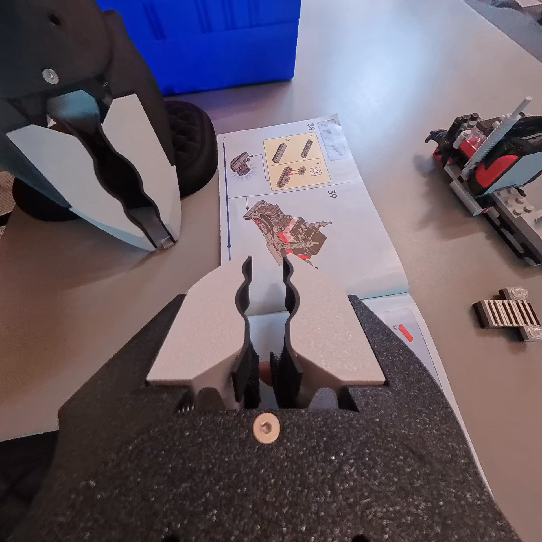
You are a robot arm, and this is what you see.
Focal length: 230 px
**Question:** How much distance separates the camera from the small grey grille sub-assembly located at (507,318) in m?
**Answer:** 0.135

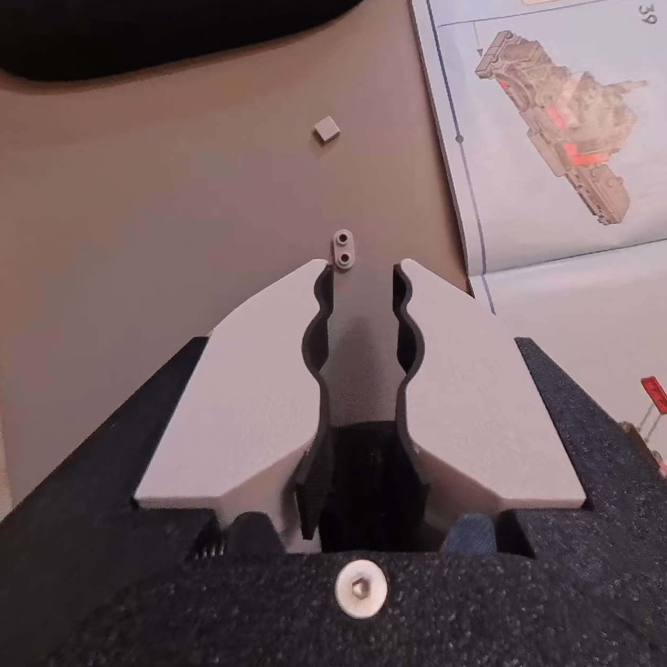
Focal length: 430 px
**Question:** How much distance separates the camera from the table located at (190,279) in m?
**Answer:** 0.178

